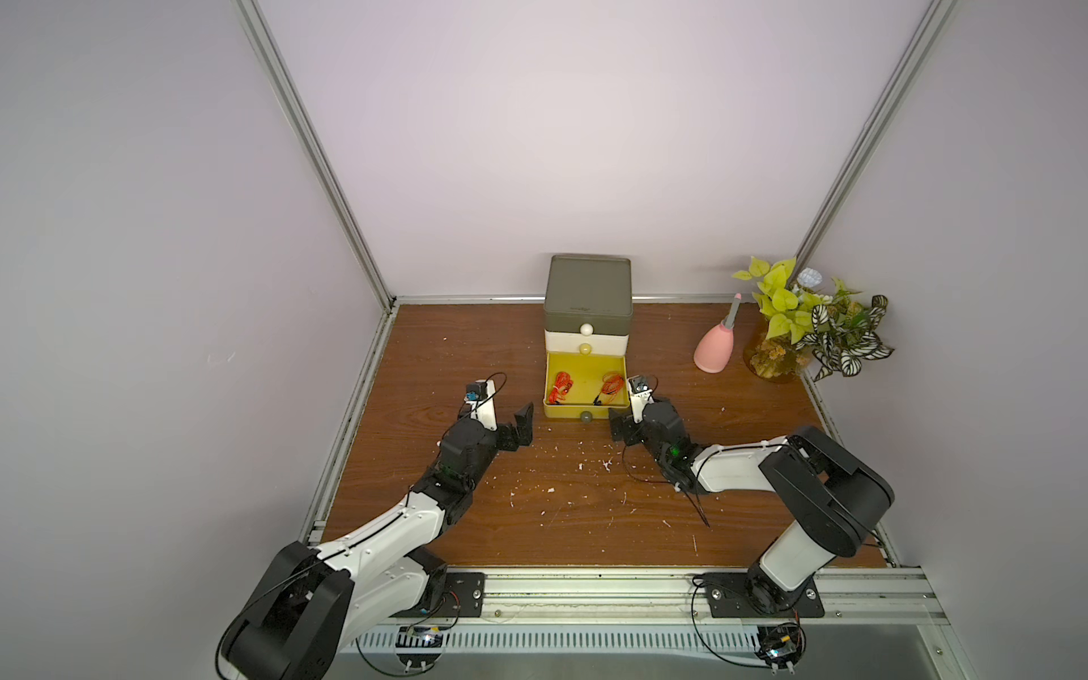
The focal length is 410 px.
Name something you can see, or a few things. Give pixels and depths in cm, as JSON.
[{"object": "olive green top drawer", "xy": [586, 321], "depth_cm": 93.6}, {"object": "cream middle drawer", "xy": [554, 341], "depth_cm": 99.0}, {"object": "pink vase", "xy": [714, 351], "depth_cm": 102.4}, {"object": "three-tier drawer cabinet", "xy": [588, 298], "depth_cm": 94.6}]
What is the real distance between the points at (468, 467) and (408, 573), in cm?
17.1
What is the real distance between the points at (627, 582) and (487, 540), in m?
0.280
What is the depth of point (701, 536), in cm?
81.6
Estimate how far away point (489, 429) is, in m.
0.754
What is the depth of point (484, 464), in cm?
71.1
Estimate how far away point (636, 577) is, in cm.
78.0
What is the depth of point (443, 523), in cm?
61.6
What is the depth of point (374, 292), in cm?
121.4
